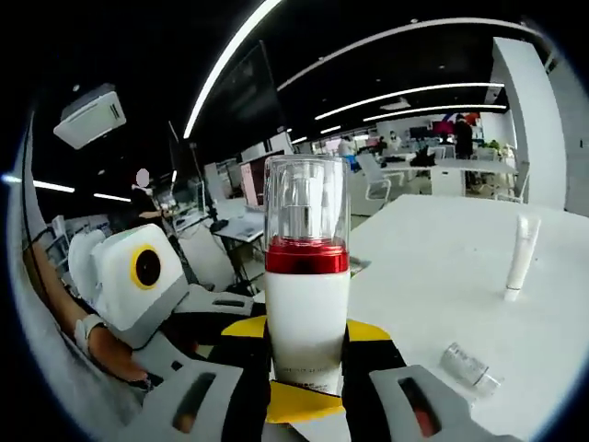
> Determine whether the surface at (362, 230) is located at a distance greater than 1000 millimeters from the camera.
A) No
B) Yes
A
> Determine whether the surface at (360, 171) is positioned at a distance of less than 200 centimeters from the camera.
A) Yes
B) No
B
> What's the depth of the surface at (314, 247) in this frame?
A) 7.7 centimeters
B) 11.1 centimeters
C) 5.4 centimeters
A
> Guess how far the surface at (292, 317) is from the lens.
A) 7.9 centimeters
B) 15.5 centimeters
A
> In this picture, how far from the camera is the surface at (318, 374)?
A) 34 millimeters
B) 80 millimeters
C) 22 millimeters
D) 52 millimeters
B
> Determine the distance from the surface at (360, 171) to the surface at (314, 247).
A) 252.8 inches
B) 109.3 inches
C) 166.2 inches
B
